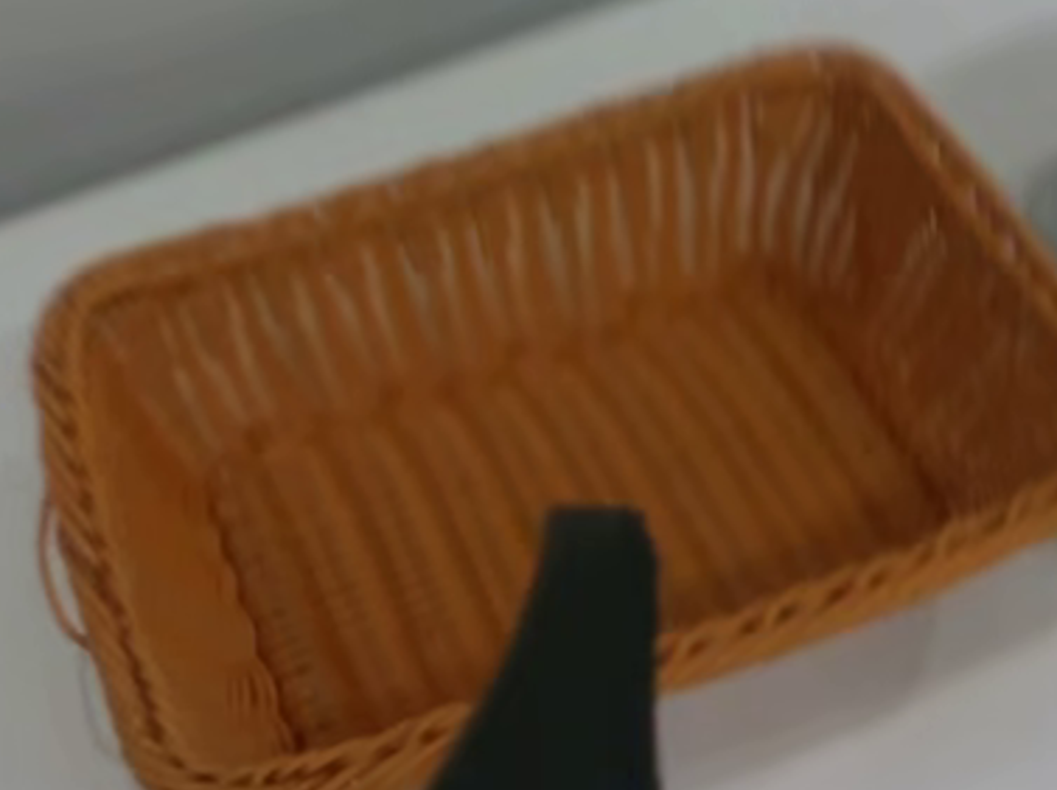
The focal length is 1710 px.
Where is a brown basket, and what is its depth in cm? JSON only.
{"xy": [578, 430], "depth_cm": 56.6}
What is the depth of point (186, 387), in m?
0.56
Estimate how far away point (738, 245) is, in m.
0.60
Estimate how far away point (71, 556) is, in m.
0.46
